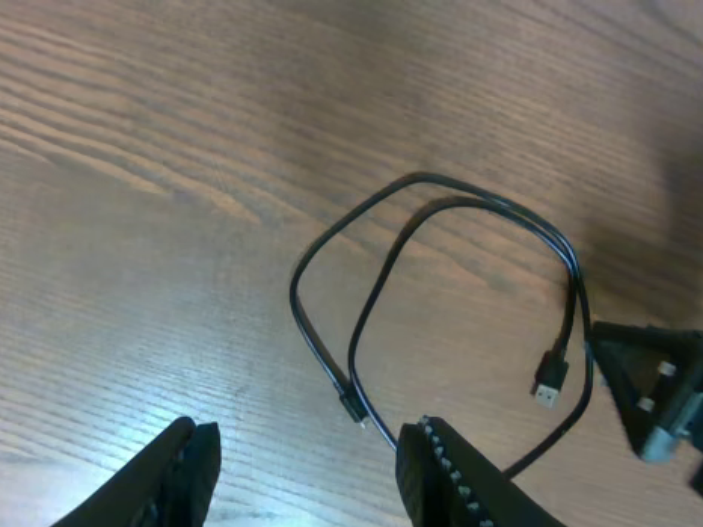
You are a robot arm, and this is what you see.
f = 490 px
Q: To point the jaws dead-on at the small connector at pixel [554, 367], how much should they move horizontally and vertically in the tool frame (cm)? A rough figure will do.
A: right by 17 centimetres / down by 13 centimetres
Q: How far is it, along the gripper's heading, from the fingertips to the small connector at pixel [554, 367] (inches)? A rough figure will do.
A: 8 inches
